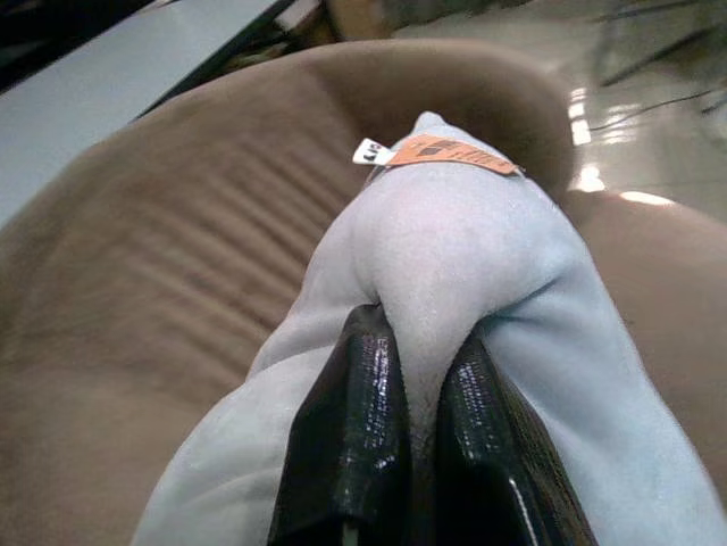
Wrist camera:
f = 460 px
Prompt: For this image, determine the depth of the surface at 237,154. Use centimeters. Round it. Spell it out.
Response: Forty-eight centimetres

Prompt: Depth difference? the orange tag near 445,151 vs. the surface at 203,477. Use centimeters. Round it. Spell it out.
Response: Three centimetres

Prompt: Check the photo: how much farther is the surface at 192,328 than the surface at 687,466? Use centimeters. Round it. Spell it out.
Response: Twenty-nine centimetres

